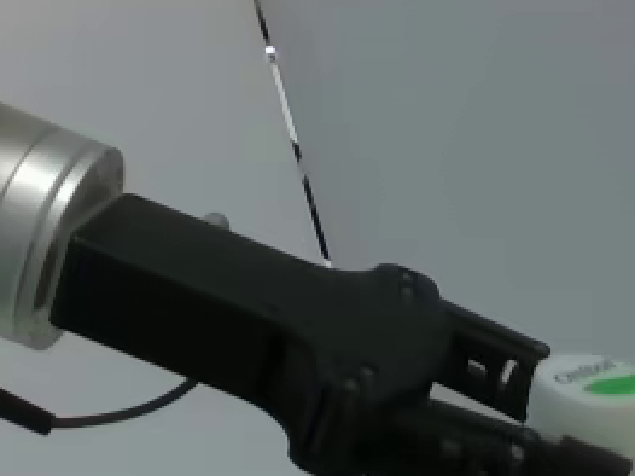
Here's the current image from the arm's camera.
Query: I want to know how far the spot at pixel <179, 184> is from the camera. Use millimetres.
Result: 932
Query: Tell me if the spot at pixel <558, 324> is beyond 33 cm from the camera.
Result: Yes.
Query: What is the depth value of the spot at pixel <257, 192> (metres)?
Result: 0.955
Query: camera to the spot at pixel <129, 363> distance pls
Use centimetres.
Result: 90.0
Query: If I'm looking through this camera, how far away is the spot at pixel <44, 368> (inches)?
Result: 34.5
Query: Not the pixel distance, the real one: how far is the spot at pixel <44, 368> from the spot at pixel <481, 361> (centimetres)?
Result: 52.2
